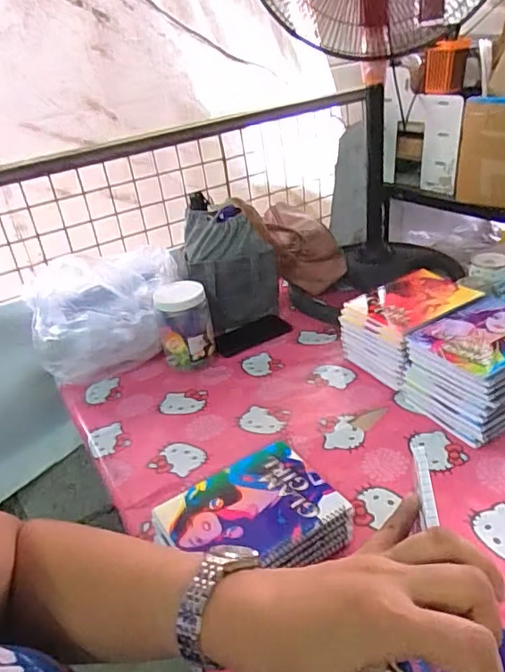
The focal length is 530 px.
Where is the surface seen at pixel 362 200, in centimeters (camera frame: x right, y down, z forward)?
(29.2, -35.8, 139.2)

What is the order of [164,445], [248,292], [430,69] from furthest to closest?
[430,69]
[248,292]
[164,445]

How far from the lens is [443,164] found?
1204mm

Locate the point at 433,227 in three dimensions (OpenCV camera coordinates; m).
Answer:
(0.545, -0.327, 1.588)

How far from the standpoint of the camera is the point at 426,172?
1.25 metres

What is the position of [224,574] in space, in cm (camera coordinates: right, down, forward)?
(-1.5, 13.0, 28.7)

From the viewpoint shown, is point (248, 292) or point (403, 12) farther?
point (248, 292)

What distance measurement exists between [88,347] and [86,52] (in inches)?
26.79

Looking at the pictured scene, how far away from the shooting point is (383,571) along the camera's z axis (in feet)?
0.83

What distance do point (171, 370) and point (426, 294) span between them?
19.49 inches

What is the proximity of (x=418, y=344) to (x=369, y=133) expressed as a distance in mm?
690

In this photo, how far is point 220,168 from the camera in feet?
3.91

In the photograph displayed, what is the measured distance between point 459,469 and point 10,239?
2.878 feet

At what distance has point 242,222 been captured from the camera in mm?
1053

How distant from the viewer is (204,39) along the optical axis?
1.40m

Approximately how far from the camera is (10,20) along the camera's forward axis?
110.0 centimetres

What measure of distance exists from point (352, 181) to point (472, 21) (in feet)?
1.50

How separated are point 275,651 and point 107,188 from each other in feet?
3.25

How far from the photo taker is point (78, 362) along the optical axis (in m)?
0.97

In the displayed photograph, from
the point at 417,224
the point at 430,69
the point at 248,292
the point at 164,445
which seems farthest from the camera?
the point at 417,224

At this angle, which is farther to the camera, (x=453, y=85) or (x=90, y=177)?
(x=453, y=85)

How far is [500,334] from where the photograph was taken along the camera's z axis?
80.9 centimetres
